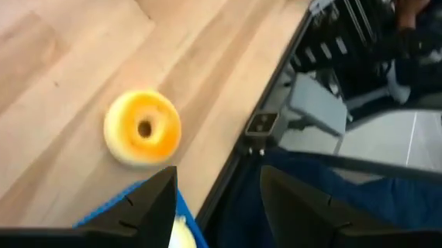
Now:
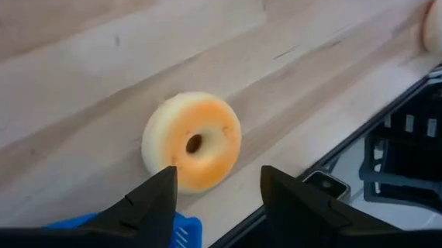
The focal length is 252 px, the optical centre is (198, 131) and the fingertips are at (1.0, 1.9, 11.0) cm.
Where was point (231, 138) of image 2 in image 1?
[167, 112]
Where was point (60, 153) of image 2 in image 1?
[51, 176]
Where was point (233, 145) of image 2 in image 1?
[171, 116]
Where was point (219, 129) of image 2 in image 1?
[154, 110]
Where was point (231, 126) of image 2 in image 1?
[162, 104]
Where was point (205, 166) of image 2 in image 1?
[159, 139]
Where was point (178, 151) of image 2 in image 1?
[134, 137]
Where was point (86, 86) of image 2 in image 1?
[49, 122]
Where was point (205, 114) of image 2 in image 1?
[139, 104]
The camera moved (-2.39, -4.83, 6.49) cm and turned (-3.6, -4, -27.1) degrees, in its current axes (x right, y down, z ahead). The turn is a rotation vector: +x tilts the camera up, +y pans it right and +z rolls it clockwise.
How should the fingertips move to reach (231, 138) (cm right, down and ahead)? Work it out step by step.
Match in image 1: (167, 112)
Lens distortion: small
Corrected for the turn = (167, 112) rotated by (3.6, 4, 27.1) degrees = (200, 89)
Parallax in y = 89 - 138 = -49 px
Pixels from centre = 89 - 131 = -42 px
Depth = (focal length · move down - pixels from centre · move ahead) / parallax = (252 · (-4.83) - (-42) · 6.49) / (-49) = (-1217.16 - (-272.58)) / (-49) = -944.58 / (-49) = 19.3 cm
Right of the camera = (x - centre x) · depth / focal length = (231 - 198) · 19.3 / 252 = 2.5 cm
Down from the camera = (y - centre y) · depth / focal length = (138 - 131) · 19.3 / 252 = 0.5 cm
From the fingertips = (right, down, depth) - fingertips = (2.5, 0.5, 19.3) - (1.0, 1.9, 11.0) = (1.5, -1.4, 8.3) cm
Would closing now pinch that exact spot? no
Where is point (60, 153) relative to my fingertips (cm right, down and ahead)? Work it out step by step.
Match in image 1: (51, 176)
Lens distortion: small
Corrected for the turn = (51, 176) rotated by (3.6, 4, 27.1) degrees = (73, 94)
Parallax in y = 94 - 153 = -59 px
Pixels from centre = 94 - 131 = -37 px
Depth = (focal length · move down - pixels from centre · move ahead) / parallax = (252 · (-4.83) - (-37) · 6.49) / (-59) = (-1217.16 - (-240.13)) / (-59) = -977.03 / (-59) = 16.6 cm
Right of the camera = (x - centre x) · depth / focal length = (60 - 198) · 16.6 / 252 = -9.1 cm
Down from the camera = (y - centre y) · depth / focal length = (153 - 131) · 16.6 / 252 = 1.4 cm
From the fingertips = (right, down, depth) - fingertips = (-9.1, 1.4, 16.6) - (1.0, 1.9, 11.0) = (-10.1, -0.5, 5.6) cm
Would closing now pinch that exact spot? no
